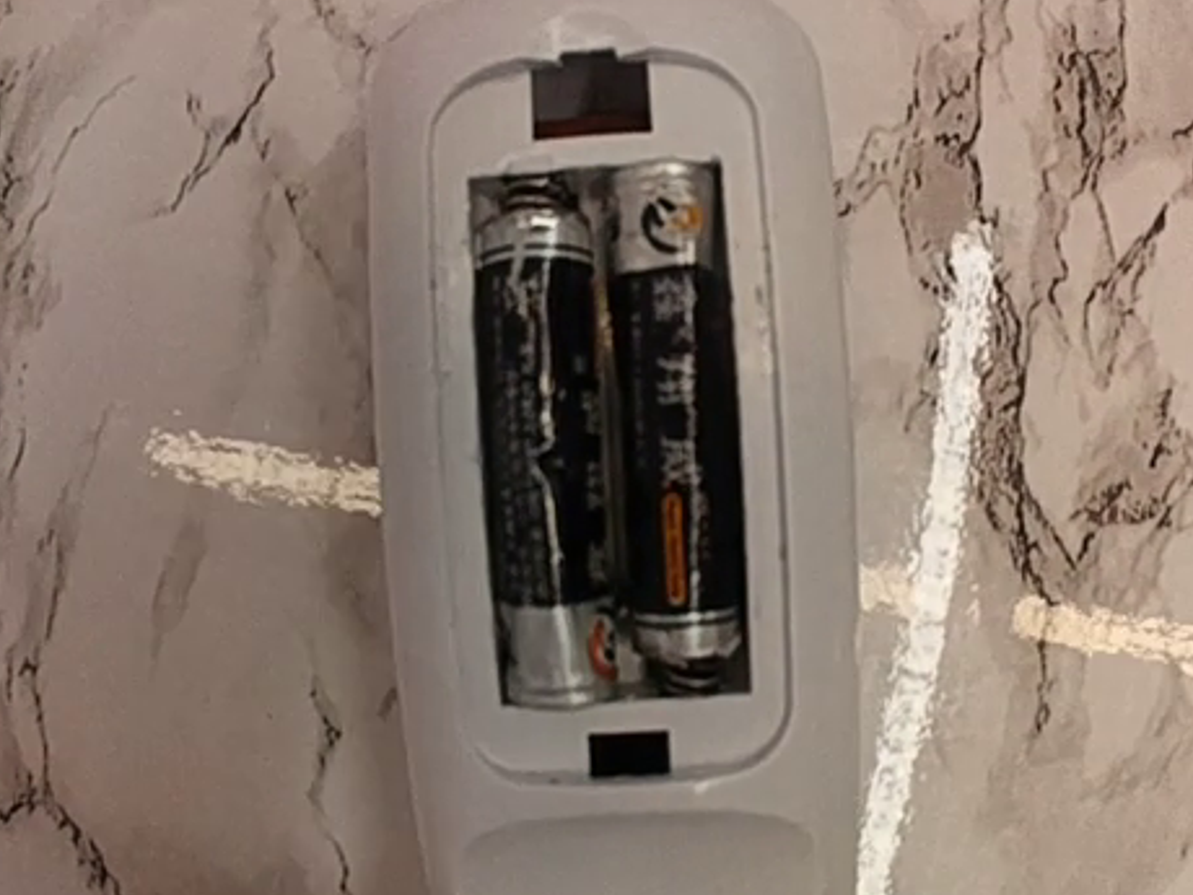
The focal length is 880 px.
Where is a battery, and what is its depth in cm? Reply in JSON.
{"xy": [535, 252], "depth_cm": 7.0}
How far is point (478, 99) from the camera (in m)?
0.070
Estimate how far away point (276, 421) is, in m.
0.110
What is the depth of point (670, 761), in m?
0.073
